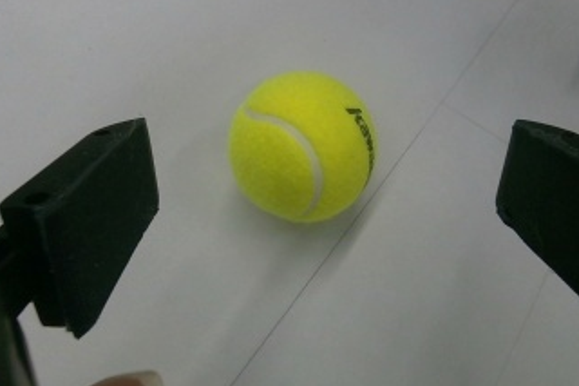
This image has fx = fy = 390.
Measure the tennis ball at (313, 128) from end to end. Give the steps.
Actual span ≈ 6.2 cm
Opposite edges: (261, 208), (343, 84)
Span in the image = √((343 − 261)² + (208 − 84)²) = 149 px
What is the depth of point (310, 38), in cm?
25.2
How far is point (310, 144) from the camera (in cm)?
14.6
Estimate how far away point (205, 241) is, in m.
0.189
